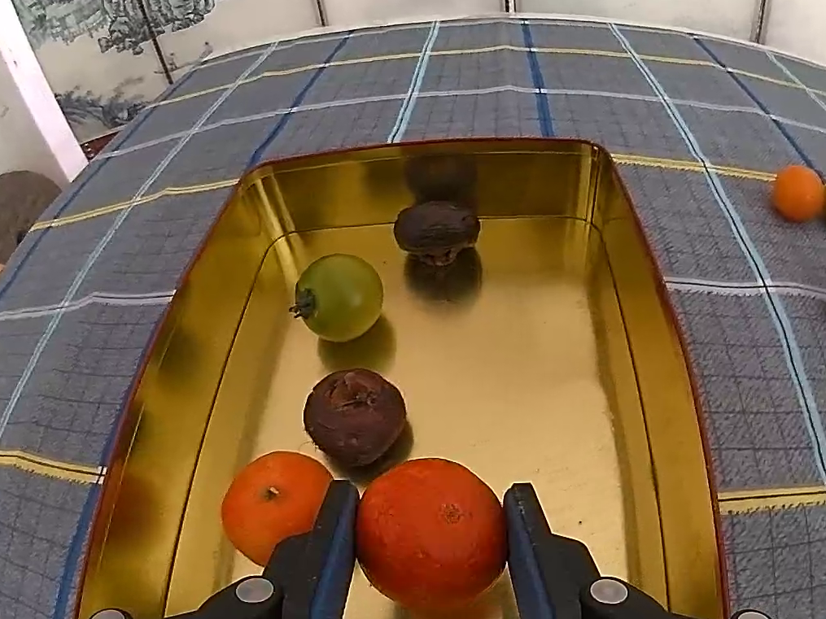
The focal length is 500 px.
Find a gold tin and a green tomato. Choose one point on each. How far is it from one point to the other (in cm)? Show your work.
Gold tin: at (531, 344), depth ≈ 20.2 cm
Green tomato: at (339, 295), depth ≈ 19.0 cm
Offset across the image ≈ 7.8 cm
Depth offset = 20.2 - 19.0 = 1.2 cm
Total distance = √(offset across the image² + depth offset²) = √(7.8² + 1.2²) = 7.9 cm
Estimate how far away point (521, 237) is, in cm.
23.8
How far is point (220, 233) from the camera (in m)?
0.200
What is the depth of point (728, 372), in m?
0.181
